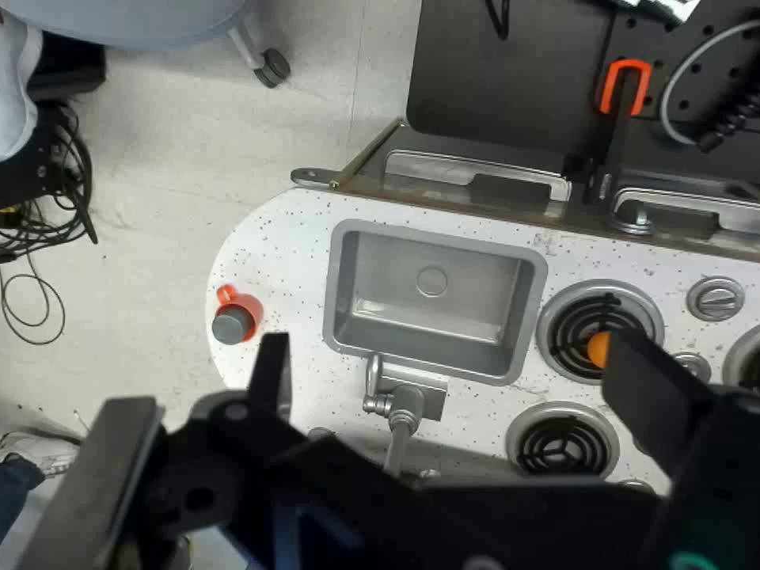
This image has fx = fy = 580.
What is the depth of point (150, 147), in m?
1.31
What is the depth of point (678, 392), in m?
0.12
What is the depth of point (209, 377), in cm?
154.0
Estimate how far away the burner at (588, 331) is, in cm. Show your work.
Actual size ≈ 13.0 cm
Endpoints: (545, 358), (646, 295)
Size in the image = √((646 - 545)² + (358 - 295)²) = 119 px
Depth = focal length × actual size / size in the image = 580 × 13.0 / 119 = 63.4 cm
